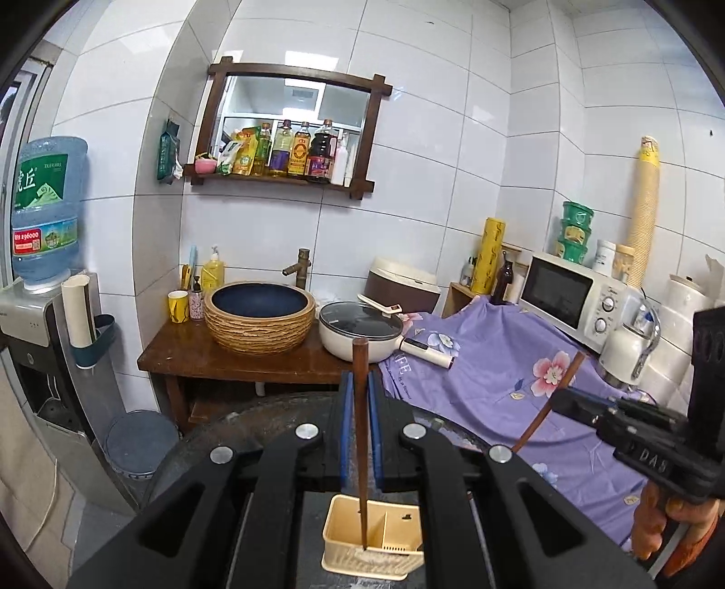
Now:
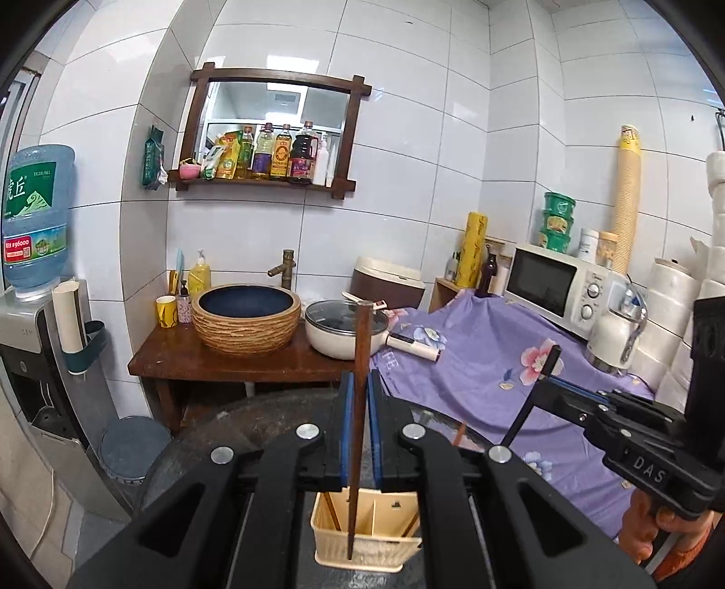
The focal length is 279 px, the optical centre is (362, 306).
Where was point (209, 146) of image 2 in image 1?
[225, 140]
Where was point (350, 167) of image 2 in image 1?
[368, 167]
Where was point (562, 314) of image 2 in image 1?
[576, 326]
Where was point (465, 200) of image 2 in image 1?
[483, 205]
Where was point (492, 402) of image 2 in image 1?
[502, 411]
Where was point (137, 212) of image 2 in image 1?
[151, 206]
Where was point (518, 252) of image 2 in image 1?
[534, 260]
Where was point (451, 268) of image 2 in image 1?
[467, 274]
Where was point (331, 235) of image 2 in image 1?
[348, 236]
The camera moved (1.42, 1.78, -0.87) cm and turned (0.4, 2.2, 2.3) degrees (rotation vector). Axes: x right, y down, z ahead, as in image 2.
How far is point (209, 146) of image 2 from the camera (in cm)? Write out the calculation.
Match in image 1: (225, 140)
Lens distortion: too large to triangulate
Depth by eye ≈ 88.5 cm
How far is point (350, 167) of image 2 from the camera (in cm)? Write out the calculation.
Match in image 1: (368, 167)
Lens distortion: too large to triangulate
Depth by eye ≈ 109.7 cm
